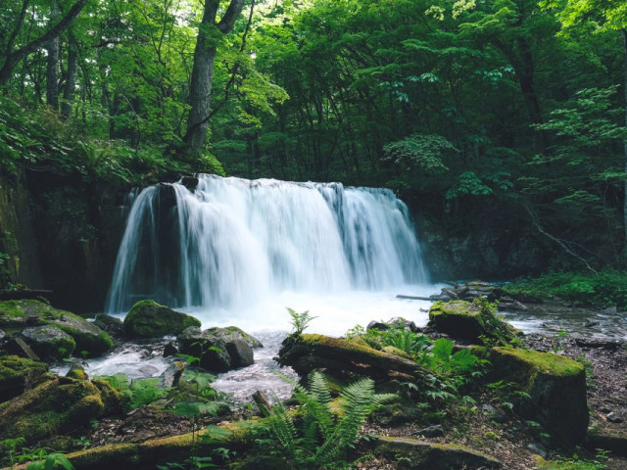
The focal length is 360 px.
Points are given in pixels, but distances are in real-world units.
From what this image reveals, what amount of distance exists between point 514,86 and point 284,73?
1231 centimetres

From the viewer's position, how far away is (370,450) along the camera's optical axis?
276 centimetres

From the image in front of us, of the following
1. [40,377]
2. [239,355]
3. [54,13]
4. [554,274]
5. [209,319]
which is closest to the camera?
[40,377]

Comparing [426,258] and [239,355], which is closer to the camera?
[239,355]

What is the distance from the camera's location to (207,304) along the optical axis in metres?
10.5

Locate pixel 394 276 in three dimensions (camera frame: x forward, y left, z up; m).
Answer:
(15.86, -3.60, -1.84)

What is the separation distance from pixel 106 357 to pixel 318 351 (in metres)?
3.92

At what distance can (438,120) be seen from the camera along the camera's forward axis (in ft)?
62.5

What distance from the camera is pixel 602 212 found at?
13887 millimetres

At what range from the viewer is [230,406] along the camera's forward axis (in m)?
4.05

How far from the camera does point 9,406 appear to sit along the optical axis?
2959mm

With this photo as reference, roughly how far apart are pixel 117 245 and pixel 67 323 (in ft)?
14.2

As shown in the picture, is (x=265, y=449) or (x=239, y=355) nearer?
(x=265, y=449)

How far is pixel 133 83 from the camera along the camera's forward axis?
1538cm

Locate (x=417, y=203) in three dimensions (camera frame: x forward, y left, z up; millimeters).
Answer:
(17363, -5092, 1549)

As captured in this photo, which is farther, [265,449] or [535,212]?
[535,212]

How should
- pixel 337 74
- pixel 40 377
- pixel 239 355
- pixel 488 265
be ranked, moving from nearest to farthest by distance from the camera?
1. pixel 40 377
2. pixel 239 355
3. pixel 488 265
4. pixel 337 74

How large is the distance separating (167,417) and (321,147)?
894 inches

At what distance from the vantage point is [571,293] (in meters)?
11.2

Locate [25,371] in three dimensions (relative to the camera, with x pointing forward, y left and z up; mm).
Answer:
(3528, 2704, -1288)

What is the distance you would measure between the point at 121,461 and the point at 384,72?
17598mm

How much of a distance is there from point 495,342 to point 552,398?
91.9 inches

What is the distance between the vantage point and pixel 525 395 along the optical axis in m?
3.43
